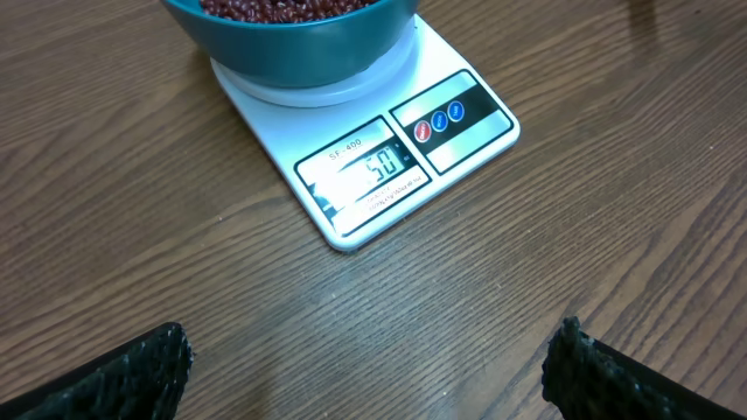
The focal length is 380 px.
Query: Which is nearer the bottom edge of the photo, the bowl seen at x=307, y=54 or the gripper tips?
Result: The gripper tips
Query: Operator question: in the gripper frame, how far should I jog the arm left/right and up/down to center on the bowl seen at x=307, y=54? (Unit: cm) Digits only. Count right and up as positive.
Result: (-3.3, +6.0)
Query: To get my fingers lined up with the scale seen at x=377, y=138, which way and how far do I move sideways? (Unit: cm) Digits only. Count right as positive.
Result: +0.2
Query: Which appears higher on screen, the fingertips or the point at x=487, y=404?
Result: The fingertips
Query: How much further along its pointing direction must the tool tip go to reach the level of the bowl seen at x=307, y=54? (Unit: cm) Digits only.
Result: 13.0
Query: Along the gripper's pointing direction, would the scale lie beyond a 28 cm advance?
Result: No
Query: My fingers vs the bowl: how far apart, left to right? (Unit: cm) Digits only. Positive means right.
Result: -3.3
